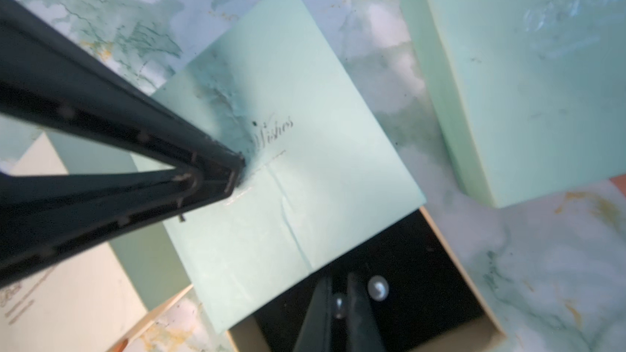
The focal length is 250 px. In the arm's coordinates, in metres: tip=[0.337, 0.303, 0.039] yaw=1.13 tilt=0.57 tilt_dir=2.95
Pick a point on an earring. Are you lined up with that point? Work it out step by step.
Earring: pixel (339, 306)
Going straight down, the gripper lands at: (330, 290)
Error right in the image ~ 0.005 m
Error up in the image ~ 0.003 m
Image right, in the arm's axes = (cos(yaw), sin(yaw)) = (cos(1.13), sin(1.13)) = (0.427, 0.904)
Image up, in the arm's axes = (-sin(yaw), cos(yaw)) = (-0.904, 0.427)
Move = error right * image right + error up * image up = 0.005 * (0.427, 0.904) + 0.003 * (-0.904, 0.427) = (-0.001, 0.006) m
New position = tip + move = (0.337, 0.303) + (-0.001, 0.006) = (0.336, 0.309) m
Distance to move = sqrt((-0.001)**2 + 0.006**2) = 0.006 m
Lined up (within 0.02 m)? 0.006 < 0.02, so yes
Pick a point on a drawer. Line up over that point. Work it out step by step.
Drawer: pixel (460, 346)
Going straight down, the gripper lands at: (330, 290)
Error right in the image ~ 0.044 m
Error up in the image ~ -0.011 m
Image right, in the arm's axes = (cos(yaw), sin(yaw)) = (cos(1.13), sin(1.13)) = (0.427, 0.904)
Image up, in the arm's axes = (-sin(yaw), cos(yaw)) = (-0.904, 0.427)
Move = error right * image right + error up * image up = 0.044 * (0.427, 0.904) + (-0.011) * (-0.904, 0.427) = (0.029, 0.035) m
New position = tip + move = (0.337, 0.303) + (0.029, 0.035) = (0.366, 0.338) m
Distance to move = sqrt(0.029**2 + 0.035**2) = 0.045 m
Lined up before the move (within 0.02 m)? 0.045 >= 0.02, so no
